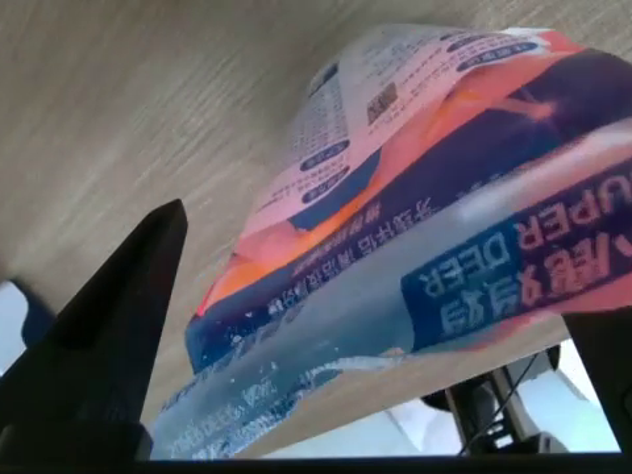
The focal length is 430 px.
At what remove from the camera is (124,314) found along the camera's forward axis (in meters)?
0.084

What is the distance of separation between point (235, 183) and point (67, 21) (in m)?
0.136

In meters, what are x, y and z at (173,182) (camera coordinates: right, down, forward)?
(-0.093, -0.036, 0.281)

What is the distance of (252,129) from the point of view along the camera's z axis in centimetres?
25.1

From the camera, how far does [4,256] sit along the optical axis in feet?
1.175

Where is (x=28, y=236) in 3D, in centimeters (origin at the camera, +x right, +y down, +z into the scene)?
(-22.8, -0.1, 34.0)

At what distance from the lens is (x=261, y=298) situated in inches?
4.09

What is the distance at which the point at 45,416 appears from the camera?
6.5cm

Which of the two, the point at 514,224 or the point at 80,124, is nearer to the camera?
the point at 514,224

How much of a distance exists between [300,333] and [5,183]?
1.109ft

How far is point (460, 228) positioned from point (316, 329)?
0.105 feet

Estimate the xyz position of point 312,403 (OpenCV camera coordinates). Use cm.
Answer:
(-0.3, 12.9, 33.6)

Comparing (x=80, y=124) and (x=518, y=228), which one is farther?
(x=80, y=124)

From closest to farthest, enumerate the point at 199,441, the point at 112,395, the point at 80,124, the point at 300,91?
1. the point at 112,395
2. the point at 199,441
3. the point at 300,91
4. the point at 80,124

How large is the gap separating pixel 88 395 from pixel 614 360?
0.097m

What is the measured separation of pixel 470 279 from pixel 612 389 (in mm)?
47

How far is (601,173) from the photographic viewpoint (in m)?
0.056

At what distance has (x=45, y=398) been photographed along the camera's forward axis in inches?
2.64

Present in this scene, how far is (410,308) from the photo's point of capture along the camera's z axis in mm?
70

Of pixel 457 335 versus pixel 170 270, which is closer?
pixel 457 335

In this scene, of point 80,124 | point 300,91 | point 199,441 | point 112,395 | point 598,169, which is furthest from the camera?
point 80,124

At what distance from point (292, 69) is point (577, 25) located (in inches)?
5.31

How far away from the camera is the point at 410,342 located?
7.1 centimetres
